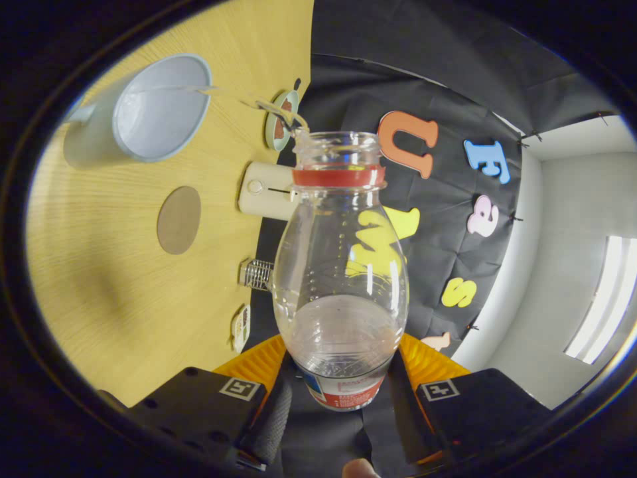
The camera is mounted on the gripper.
From this vantage point, how far off is the bottle at (341, 279)? Answer: Roughly 8.1 cm
Along the viewing direction, how far away is the spot at pixel (293, 251)? Answer: Roughly 8.7 cm
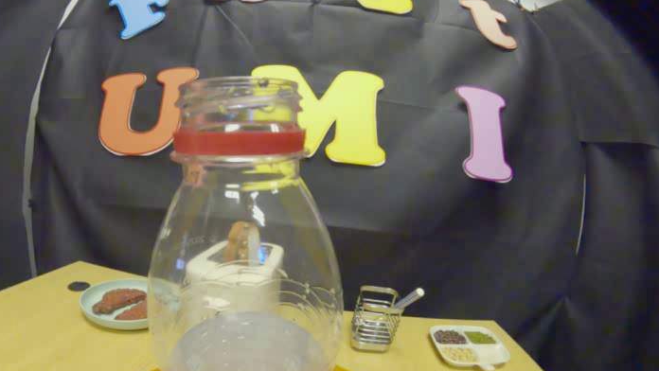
From this vantage point, how far off is the spot at pixel (141, 293)? Answer: Roughly 47.2 cm
Along the viewing direction, how far away is the white toaster at (236, 271)? Answer: Roughly 7.5 cm
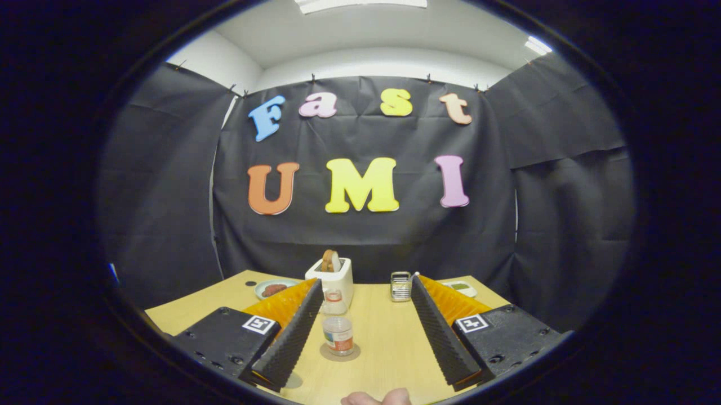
From this vantage point, how far off is the plate at (273, 288)? Answer: Roughly 57.9 cm
Along the viewing direction, how far away is the spot at pixel (356, 287)? Answer: Roughly 64.4 cm
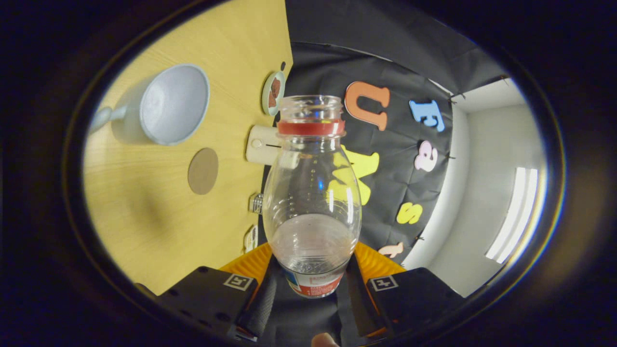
From this vantage point, how far off is the round brown coaster at (203, 170)? Answer: Roughly 27.2 cm
Along the viewing direction, how far away is the small round dish at (273, 92)? Answer: Roughly 50.0 cm
